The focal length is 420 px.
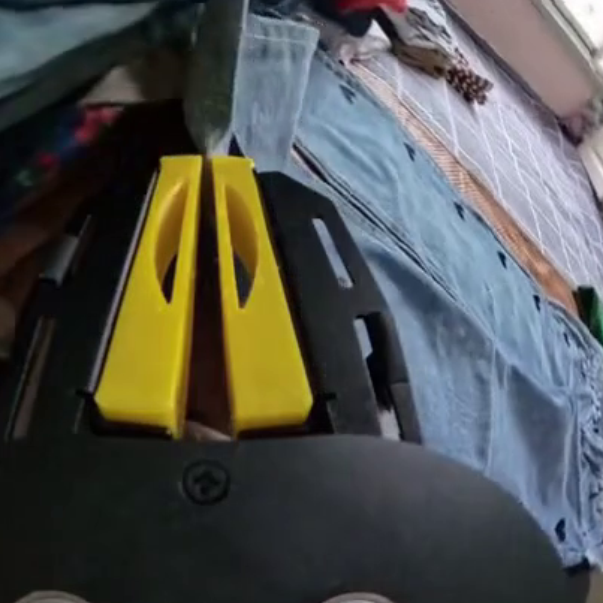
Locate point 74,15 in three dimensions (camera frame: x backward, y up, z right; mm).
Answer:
(-190, 170, -138)

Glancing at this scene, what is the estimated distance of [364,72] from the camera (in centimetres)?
122.0

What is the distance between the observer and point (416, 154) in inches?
46.67

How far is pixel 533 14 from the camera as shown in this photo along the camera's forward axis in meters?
3.251

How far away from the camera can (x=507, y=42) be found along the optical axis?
3.555 metres

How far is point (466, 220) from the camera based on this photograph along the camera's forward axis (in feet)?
4.113

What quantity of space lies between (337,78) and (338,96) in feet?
0.283

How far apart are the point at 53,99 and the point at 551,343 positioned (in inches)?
62.17

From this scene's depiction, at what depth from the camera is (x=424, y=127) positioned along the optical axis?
1377 mm

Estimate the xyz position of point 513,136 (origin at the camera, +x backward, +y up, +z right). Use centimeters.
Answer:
(-254.0, 97.4, 146.6)

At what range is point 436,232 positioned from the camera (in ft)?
3.485

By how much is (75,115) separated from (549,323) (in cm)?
160.9

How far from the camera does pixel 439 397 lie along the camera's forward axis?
2.640ft

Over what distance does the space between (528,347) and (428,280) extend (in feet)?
1.896

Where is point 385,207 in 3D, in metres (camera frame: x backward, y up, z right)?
(-0.917, 0.197, 0.187)

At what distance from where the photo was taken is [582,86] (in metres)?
3.820

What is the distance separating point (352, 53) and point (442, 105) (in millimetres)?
682

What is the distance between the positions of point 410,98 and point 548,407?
1.112 metres
